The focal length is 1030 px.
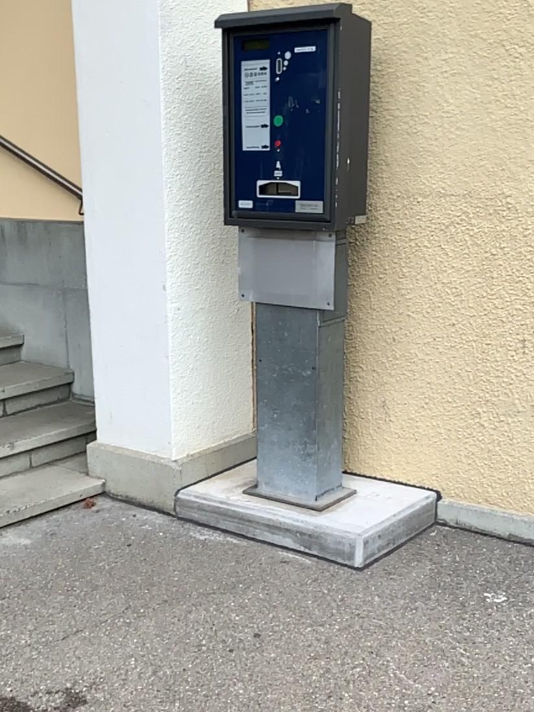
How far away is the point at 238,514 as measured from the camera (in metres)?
3.72

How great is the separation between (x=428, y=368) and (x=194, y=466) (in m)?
0.97

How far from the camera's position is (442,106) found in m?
3.62

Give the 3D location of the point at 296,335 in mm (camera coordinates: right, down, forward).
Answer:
(103, -72, 3647)

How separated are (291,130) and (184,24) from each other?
0.58m

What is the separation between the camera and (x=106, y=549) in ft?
11.7

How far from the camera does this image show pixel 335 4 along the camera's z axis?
3.70 meters

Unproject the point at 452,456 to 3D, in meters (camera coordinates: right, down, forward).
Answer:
(0.68, 0.37, 3.83)

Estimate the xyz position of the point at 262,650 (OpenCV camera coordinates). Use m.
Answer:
(-0.01, 0.84, 2.90)

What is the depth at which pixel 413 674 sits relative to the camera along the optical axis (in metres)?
2.79

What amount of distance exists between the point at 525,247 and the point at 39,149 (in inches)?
89.3

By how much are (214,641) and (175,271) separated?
1.42 meters

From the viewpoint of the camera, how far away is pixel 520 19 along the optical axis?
3.42 meters

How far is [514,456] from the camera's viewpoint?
368 centimetres

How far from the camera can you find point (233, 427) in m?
4.15

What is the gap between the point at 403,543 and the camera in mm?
3625

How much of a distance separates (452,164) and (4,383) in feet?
7.10
